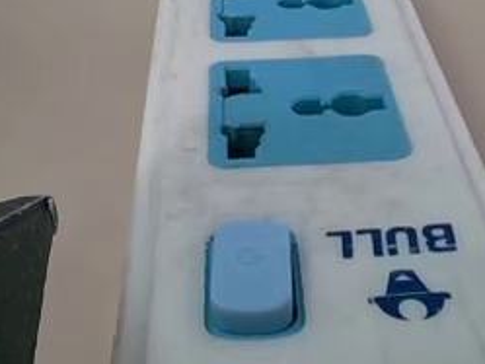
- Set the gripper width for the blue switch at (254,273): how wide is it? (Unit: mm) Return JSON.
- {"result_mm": 12}
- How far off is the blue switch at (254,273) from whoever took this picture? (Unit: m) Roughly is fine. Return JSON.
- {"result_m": 0.10}
